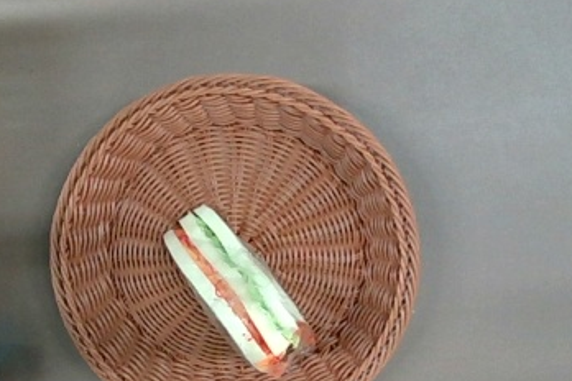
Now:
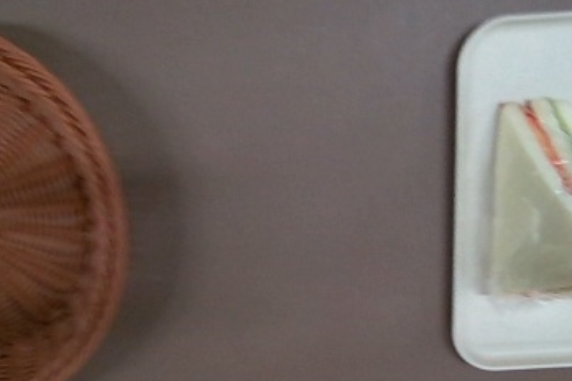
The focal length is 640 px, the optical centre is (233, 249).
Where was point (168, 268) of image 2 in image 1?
[426, 303]
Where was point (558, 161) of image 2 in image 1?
out of view
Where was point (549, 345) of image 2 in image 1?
out of view
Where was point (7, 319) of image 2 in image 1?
hidden
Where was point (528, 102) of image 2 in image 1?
out of view
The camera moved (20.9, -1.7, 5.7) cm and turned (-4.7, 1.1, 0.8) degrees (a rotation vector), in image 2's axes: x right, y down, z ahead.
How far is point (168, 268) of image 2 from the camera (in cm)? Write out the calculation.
Same point in image 1: (426, 303)
Lens distortion: small
With the camera's turn undone = (426, 303) rotated by (4.7, -1.1, -0.8) degrees = (412, 248)
Parallax in x = 412 - 168 = 244 px
Pixels from centre = 412 - 233 = 179 px
Depth = (focal length * move right - pixels from centre * move ahead) / parallax = (640 * 20.9 - 179 * 5.7) / 244 = (13376 - 1020.3) / 244 = 12355.7 / 244 = 50.6 cm
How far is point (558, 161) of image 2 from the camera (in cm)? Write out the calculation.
Same point in image 1: out of view, so can't triangulate
Depth by eye ≈ 46.5 cm
